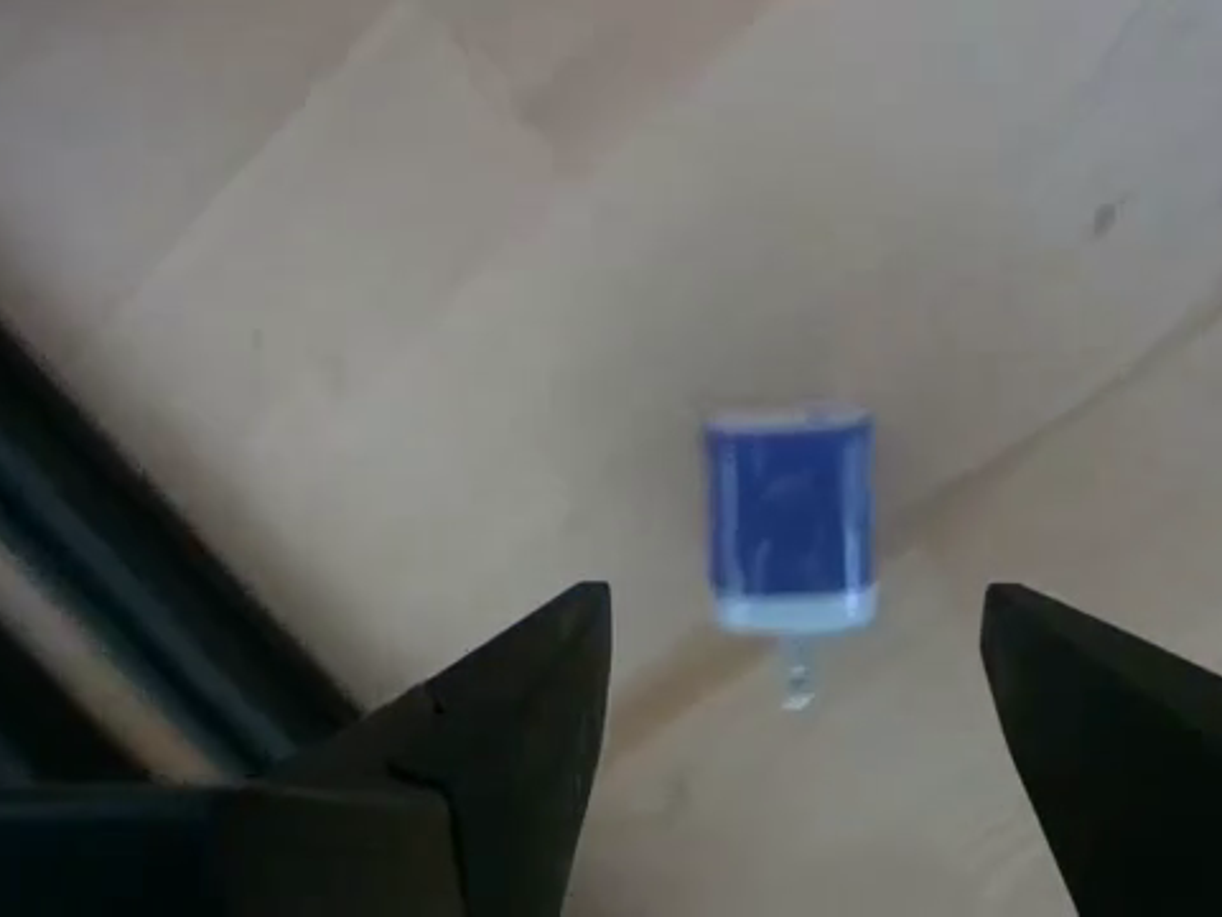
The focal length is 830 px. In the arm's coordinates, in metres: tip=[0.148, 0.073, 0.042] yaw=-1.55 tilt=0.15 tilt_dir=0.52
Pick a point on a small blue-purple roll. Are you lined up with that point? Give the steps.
Small blue-purple roll: at (790, 457)
Going straight down, the gripper lands at: (793, 552)
Error right in the image ~ -0.002 m
Error up in the image ~ 0.016 m
Image right, in the arm's axes = (cos(yaw), sin(yaw)) = (cos(-1.55), sin(-1.55)) = (0.021, -1.000)
Image up, in the arm's axes = (-sin(yaw), cos(yaw)) = (1.000, 0.021)
Move = error right * image right + error up * image up = -0.002 * (0.021, -1.000) + 0.016 * (1.000, 0.021) = (0.016, 0.002) m
Target = tip + move = (0.148, 0.073) + (0.016, 0.002) = (0.164, 0.075) m
Distance to move = sqrt(0.016**2 + 0.002**2) = 0.016 m
Lined up (within 0.02 m)? 0.016 < 0.02, so yes
